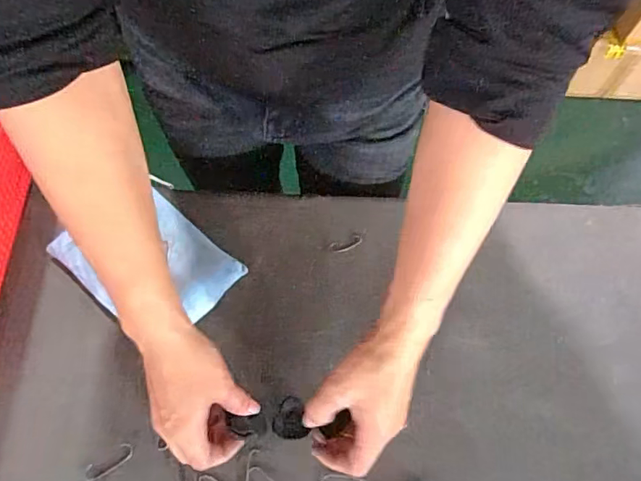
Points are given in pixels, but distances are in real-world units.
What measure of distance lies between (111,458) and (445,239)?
0.332 metres

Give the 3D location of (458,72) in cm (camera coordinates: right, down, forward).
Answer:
(8.7, -10.6, 31.5)

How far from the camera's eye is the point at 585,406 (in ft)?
1.498

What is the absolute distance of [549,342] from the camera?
49.3 cm

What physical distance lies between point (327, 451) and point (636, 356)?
32.0cm

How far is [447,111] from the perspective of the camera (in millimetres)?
319

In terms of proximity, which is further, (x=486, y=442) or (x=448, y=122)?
(x=486, y=442)

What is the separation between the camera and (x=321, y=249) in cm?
52.4

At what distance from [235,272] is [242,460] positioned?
0.559 ft

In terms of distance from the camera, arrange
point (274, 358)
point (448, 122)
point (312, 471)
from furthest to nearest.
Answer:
point (274, 358), point (312, 471), point (448, 122)

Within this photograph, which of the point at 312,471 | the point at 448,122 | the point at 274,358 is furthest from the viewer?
the point at 274,358

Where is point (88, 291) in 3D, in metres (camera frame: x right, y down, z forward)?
(-0.223, 0.049, 0.472)

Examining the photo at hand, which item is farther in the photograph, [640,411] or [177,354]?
[640,411]

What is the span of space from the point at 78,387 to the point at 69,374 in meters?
0.015

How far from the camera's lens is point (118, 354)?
0.452 m

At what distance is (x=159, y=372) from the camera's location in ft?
1.160

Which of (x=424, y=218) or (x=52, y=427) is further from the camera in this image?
(x=52, y=427)

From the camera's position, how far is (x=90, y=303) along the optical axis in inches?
18.53

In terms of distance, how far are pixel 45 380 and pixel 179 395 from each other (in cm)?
17.2

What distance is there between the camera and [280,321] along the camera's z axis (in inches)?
19.30

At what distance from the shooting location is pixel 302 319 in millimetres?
492

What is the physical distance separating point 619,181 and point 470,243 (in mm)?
1419

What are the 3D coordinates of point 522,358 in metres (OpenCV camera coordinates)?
(0.199, 0.116, 0.485)
